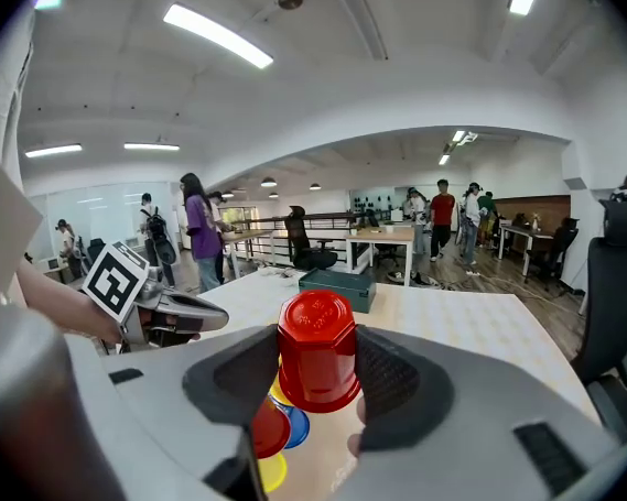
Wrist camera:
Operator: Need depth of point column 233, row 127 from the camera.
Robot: About 10 feet.
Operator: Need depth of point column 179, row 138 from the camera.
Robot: About 9 feet.
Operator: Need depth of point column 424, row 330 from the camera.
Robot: About 1 foot.
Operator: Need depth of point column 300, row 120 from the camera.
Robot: About 7 feet.
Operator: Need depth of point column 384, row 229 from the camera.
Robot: About 7 feet.
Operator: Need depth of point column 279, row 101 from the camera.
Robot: About 8 feet.
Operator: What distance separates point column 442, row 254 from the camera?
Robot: It's about 10 feet away.
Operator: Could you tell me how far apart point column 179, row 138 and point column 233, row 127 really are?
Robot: Somewhere around 5 feet.
